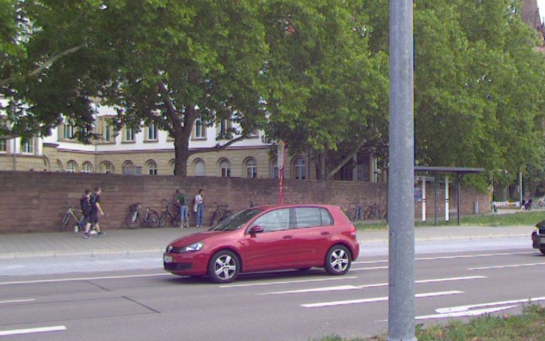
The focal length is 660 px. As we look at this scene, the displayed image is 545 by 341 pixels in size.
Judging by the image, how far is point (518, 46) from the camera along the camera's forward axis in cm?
4464

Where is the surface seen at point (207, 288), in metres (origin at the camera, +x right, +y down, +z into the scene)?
(-1.08, 1.91, 11.05)

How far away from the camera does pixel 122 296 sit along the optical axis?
10.2 metres

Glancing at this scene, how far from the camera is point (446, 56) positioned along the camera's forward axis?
32.0m

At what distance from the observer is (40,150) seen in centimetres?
5502

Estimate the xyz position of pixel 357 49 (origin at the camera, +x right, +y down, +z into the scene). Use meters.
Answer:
(3.62, -4.96, 27.88)

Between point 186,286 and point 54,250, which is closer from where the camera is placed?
point 186,286

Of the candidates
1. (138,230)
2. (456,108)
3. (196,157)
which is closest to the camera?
(138,230)

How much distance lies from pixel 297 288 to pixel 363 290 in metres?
1.14

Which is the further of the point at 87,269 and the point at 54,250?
the point at 54,250

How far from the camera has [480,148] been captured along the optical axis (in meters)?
48.4

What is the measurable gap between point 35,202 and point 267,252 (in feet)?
48.6

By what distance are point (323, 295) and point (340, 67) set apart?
1911 centimetres

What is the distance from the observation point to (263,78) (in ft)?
92.1

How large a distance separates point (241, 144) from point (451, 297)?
54.3 meters

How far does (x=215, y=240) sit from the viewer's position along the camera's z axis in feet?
42.6

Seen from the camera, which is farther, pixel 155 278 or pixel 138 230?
pixel 138 230

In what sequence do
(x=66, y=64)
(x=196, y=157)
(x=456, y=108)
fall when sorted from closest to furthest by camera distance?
(x=66, y=64) → (x=456, y=108) → (x=196, y=157)

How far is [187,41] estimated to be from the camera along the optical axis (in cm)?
2177

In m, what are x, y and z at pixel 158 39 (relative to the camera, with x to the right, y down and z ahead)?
(-3.98, -4.38, 23.21)

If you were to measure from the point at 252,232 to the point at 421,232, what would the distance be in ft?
41.2

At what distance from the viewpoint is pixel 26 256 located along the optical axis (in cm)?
1731

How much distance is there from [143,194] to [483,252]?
1552cm
